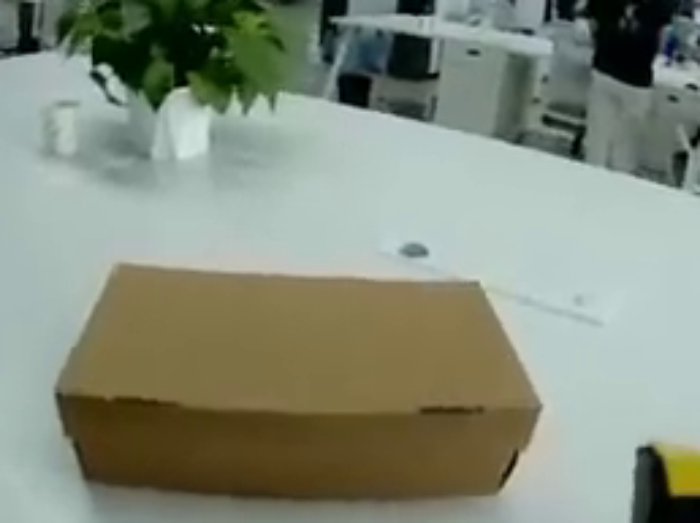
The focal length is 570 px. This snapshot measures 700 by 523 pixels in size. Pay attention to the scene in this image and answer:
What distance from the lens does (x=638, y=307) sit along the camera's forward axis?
0.625 m

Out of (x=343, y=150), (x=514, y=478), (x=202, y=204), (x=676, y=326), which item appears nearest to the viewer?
(x=514, y=478)

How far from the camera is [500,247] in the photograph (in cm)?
73.8

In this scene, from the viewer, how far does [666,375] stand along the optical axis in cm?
51.4

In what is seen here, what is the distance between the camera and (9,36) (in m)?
4.622

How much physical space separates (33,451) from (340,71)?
4.234 metres

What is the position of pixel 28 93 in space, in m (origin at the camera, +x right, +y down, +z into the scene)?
(-0.794, -0.396, 1.204)

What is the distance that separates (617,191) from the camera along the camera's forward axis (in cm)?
98.7

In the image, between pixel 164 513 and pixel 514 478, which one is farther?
pixel 514 478

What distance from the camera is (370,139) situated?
1.107 meters

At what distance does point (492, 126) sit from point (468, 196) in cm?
256.1

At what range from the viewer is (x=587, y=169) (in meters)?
1.087

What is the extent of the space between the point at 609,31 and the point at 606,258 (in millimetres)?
2351

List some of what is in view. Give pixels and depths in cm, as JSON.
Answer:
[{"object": "shoe box", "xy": [297, 378], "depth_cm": 34.3}, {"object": "plant", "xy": [172, 55], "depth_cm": 77.3}]

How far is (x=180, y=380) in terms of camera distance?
326 millimetres

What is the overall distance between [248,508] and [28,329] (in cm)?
27.9

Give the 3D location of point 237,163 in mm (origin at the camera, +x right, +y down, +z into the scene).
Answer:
(-184, -158, 914)

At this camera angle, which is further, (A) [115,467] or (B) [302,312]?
(B) [302,312]
